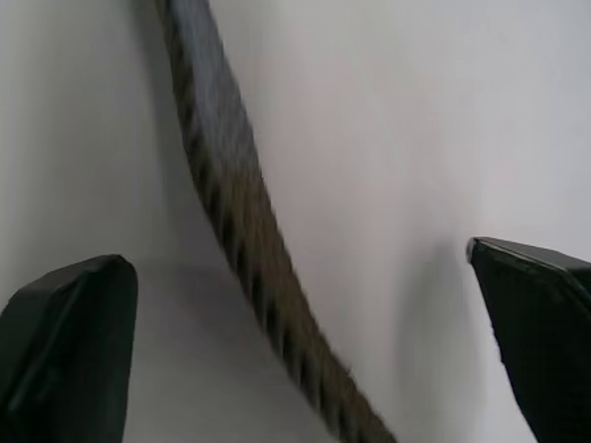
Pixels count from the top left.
**How far from pixel x=77, y=281 is the braided belt at x=237, y=226? (in centimetres) Roughly is fine.**
3 cm

**Depth reading at the braided belt at x=237, y=226? (in centimetres) Roughly is fine.**
9 cm

**What's the depth of pixel x=175, y=27 in this frame? (in centimetres) Roughly is fine.**
10 cm

**What depth would a depth sensor at the camera report for pixel x=83, y=11? (in centimetres) Roughly is fine.**
11 cm

**What's the camera's distance to pixel x=77, y=281? (in centimetres) Roughly is fine.**
7 cm

**Less than 6 cm between the lens and pixel x=403, y=204? Write 1 for yes and 0 for no.**
0

**For this image, determine the depth of pixel x=103, y=251. (in centimetres) Roughly is fine.**
10 cm

